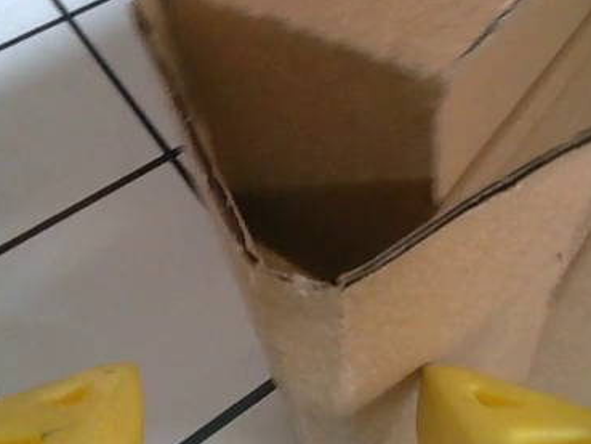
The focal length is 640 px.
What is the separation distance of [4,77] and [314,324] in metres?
0.26

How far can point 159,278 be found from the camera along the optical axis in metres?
0.23

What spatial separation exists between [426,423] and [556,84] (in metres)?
0.23

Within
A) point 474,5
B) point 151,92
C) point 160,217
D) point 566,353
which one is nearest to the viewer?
point 474,5

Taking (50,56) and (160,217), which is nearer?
(160,217)

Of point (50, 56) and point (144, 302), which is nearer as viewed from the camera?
point (144, 302)

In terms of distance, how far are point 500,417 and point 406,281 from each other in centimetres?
2.1

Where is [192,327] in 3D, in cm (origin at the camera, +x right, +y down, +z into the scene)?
(-3.6, 3.7, 22.5)

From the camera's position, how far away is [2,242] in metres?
0.24

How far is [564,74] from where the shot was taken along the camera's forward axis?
0.28 m

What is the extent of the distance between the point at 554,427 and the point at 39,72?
266mm

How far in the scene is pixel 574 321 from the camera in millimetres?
225

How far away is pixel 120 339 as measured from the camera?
223 millimetres

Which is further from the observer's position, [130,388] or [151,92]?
[151,92]

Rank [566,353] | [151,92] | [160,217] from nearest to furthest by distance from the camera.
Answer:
[566,353] → [160,217] → [151,92]

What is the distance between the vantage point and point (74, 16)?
0.30 metres

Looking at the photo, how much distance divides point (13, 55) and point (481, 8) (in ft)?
0.86

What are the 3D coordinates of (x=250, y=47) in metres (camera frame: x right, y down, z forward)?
(-0.006, -0.024, 0.085)

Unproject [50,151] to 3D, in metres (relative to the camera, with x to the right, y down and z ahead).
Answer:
(-0.102, -0.029, 0.259)

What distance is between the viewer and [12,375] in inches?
8.50

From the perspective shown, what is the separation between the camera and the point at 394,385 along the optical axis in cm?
9.3

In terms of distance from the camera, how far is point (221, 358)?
8.67 inches

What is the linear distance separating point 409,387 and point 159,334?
14.2cm
